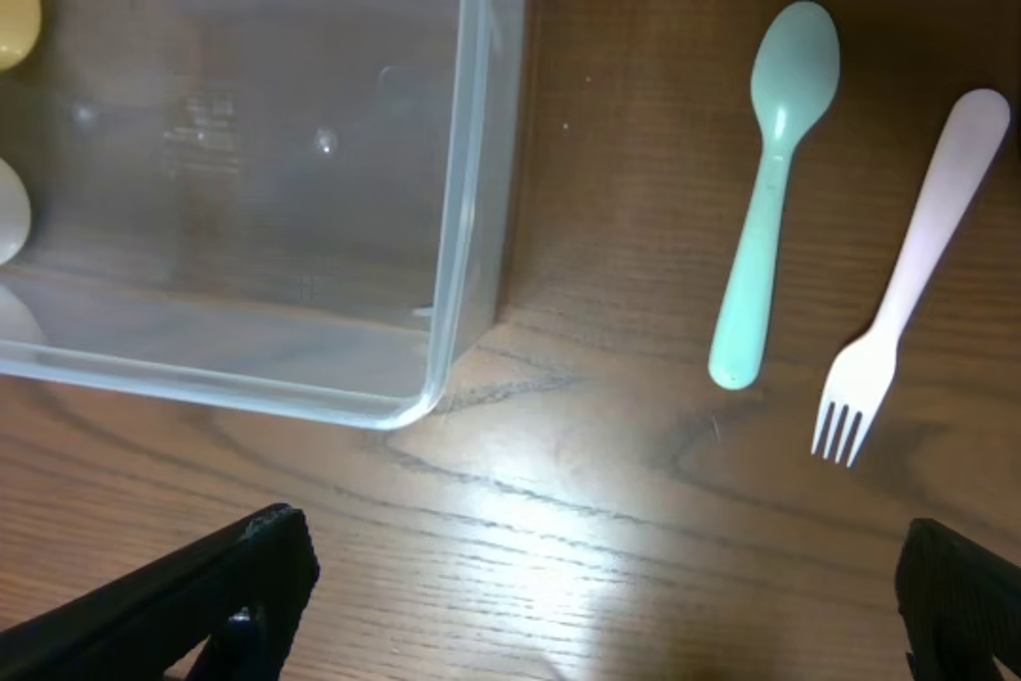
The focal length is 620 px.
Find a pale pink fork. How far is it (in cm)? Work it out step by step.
Position in the image: (859, 375)
Edges: (824, 454), (994, 92)
Apparent size = √((994 - 824)² + (454 - 92)²) = 400 px
Physical size ≈ 16.0 cm
Distance from the camera = focal length · physical size / apparent size = 620 · 16.0 / 400 = 24.8 cm
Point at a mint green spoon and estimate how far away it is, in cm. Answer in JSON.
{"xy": [796, 69], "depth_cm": 24.0}
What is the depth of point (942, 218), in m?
0.24
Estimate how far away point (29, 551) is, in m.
0.33
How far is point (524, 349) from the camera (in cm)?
28.0
